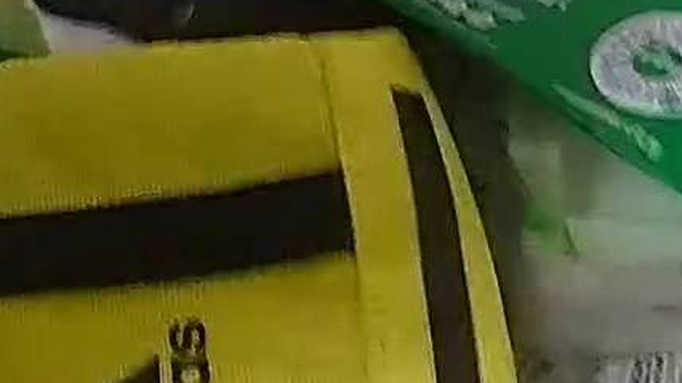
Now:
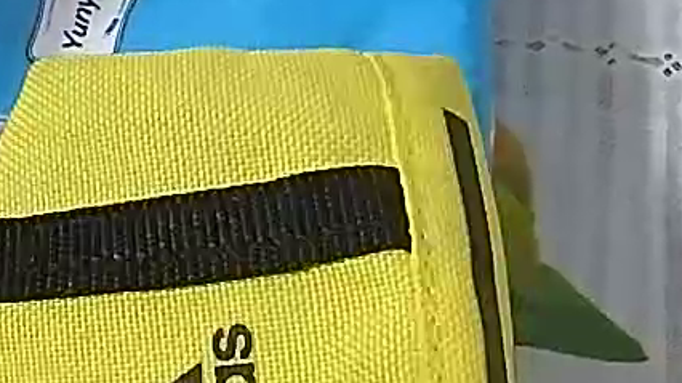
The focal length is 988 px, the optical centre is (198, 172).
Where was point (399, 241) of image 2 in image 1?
moved
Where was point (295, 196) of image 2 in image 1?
moved
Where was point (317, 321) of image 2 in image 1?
moved
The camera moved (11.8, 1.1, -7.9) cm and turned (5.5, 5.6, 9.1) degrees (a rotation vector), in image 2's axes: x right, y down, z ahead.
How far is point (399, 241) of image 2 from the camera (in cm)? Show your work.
Match in image 1: it moved, so can't triangulate
Depth by eye ≈ 10.5 cm
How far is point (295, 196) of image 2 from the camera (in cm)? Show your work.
Match in image 1: it moved, so can't triangulate
Depth by eye ≈ 11.1 cm
